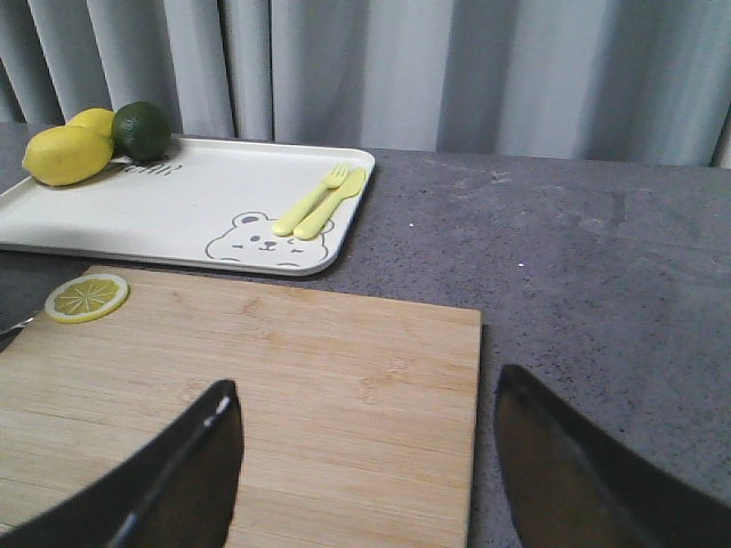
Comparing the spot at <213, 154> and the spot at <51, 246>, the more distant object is the spot at <213, 154>.
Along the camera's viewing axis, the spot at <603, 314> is 44.0 cm out.
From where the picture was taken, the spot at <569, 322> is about 43.3 cm away.
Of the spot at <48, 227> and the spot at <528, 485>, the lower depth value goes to the spot at <528, 485>.
